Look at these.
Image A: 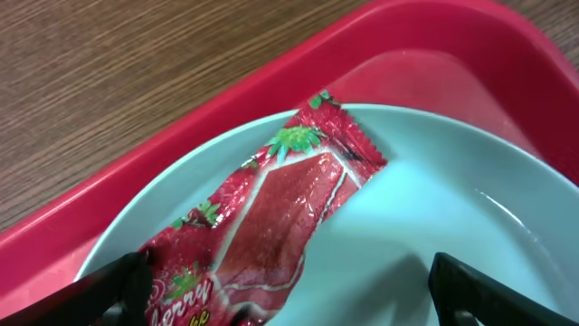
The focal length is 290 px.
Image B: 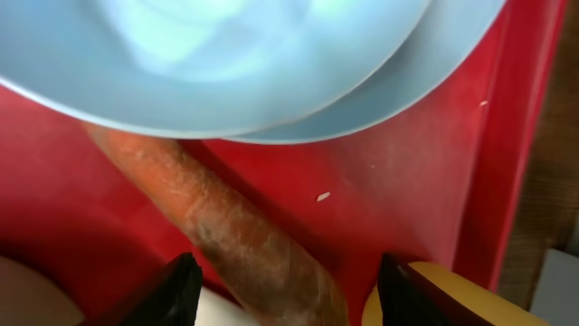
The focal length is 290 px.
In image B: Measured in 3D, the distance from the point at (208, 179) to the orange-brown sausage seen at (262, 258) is 1.3 in.
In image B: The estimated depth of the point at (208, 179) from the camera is 3.9 in.
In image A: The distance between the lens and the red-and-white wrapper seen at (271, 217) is 3.5 in.
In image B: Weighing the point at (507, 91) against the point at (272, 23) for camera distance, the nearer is the point at (272, 23).
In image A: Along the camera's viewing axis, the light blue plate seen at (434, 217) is 3.9 in out.
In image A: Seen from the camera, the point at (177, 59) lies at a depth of 4.5 in.
